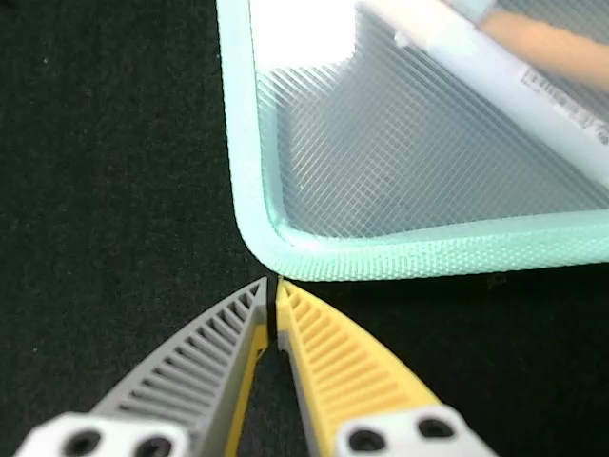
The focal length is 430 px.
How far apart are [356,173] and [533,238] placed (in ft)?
0.16

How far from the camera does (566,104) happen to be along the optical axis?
0.12 meters

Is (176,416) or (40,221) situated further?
(40,221)

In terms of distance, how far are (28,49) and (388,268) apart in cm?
13.9

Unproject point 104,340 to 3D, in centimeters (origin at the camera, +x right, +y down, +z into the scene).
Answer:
(-6.1, 3.7, 13.9)

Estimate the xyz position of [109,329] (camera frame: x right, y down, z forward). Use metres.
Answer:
(-0.059, 0.034, 0.139)

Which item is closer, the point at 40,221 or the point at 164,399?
the point at 164,399

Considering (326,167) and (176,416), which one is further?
(326,167)

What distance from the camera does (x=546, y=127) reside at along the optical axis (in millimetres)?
120

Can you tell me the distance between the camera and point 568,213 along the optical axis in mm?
120

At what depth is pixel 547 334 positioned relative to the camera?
0.405ft

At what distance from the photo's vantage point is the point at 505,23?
0.12 meters

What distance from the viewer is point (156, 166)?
0.14 m

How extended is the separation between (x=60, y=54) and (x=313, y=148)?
9.1 cm

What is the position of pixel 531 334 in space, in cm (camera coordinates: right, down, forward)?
(6.8, 3.2, 12.4)

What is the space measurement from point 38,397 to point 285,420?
0.08m

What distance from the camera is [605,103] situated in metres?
0.12

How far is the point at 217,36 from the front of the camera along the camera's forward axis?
139mm

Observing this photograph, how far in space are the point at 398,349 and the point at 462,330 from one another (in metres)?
0.02

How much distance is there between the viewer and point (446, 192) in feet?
0.41

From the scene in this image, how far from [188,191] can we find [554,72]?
111 millimetres
